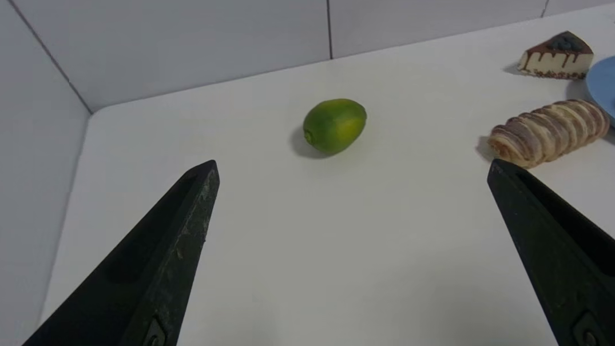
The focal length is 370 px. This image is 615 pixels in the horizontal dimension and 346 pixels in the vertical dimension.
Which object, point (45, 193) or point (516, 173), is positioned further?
point (45, 193)

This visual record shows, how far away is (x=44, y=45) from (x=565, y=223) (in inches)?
25.25

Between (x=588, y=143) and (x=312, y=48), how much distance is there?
1.375 ft

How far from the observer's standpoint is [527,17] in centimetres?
65.8

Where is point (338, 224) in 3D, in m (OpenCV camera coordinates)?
(0.035, 0.058, 0.415)

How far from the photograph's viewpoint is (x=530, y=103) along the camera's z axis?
1.669ft

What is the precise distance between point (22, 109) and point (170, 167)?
0.573 feet

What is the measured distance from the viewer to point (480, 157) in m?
0.454

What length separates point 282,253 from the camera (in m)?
0.399

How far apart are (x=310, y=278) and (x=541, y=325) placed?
0.217 metres

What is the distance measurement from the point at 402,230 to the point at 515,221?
30.1cm

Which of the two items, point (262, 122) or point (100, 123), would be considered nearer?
point (262, 122)

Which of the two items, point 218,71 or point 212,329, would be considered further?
point 218,71

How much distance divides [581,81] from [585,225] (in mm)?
582

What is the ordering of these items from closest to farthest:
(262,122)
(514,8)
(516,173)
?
1. (516,173)
2. (262,122)
3. (514,8)

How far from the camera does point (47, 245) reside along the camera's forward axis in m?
0.423

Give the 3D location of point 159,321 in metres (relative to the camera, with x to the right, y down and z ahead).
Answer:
(-0.031, 0.031, 0.077)

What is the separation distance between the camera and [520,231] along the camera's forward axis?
10.2 cm

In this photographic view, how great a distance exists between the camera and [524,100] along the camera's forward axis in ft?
1.692

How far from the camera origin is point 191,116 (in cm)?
57.2

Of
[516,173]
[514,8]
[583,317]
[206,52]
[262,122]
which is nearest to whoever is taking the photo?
[583,317]

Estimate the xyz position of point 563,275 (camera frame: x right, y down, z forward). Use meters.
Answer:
(0.060, 0.024, 0.082)

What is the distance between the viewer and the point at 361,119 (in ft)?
1.509
